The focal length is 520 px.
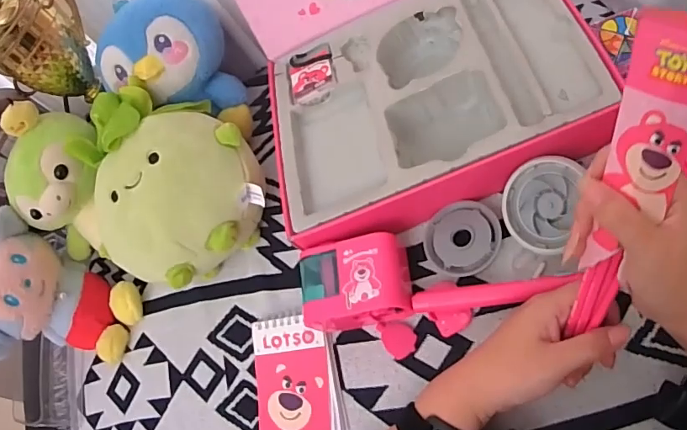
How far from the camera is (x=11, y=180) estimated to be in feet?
1.707

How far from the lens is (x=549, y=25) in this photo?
1.443 ft

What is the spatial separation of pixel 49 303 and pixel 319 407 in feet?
1.194

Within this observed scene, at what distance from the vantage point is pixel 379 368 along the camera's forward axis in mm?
448

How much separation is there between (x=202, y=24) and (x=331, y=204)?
0.259m

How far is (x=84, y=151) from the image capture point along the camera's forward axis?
1.691ft

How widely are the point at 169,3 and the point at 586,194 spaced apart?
1.528 feet

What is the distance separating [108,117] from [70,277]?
8.47 inches

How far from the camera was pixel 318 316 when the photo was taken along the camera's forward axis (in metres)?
0.444

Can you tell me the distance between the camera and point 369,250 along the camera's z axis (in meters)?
0.431

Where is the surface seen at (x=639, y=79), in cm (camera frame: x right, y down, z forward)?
(14.8, -6.9, 22.4)

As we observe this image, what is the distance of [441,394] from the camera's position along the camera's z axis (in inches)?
13.72

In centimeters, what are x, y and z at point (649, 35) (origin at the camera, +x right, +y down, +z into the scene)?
(14.8, -9.0, 21.2)

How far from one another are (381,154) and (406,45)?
155 millimetres

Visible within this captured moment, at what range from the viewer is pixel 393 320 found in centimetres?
45.4

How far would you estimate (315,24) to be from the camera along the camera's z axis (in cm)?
55.1

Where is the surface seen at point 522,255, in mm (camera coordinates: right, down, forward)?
(151, 35, 418)
